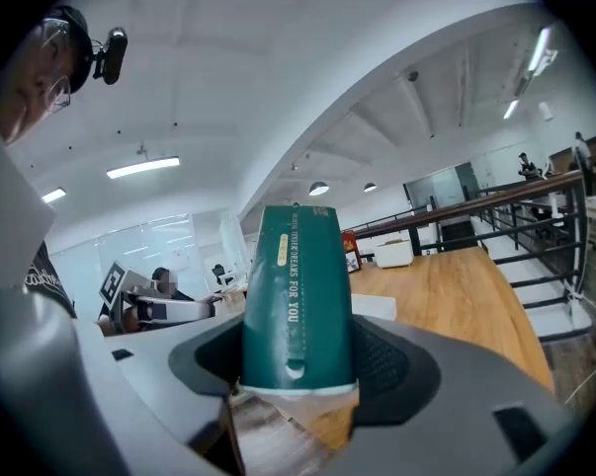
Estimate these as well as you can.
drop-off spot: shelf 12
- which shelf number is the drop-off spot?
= it's shelf 12.
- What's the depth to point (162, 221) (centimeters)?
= 250
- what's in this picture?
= a gripper is holding a green packet with printed writing on it, in a bright indoor space with a wooden table.
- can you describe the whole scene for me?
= a wide-angle view shows a grey gripper with dark pads holding a pack near a wooden table. someone in a cap and glasses is close by on the left, with other people further back. the room has white walls, bright ceiling lights and a dark railing on the right.
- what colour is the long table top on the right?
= it's a light wood brown.
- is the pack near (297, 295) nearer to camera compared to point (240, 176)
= yes
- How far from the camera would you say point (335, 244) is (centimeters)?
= 11
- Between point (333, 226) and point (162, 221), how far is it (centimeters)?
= 374
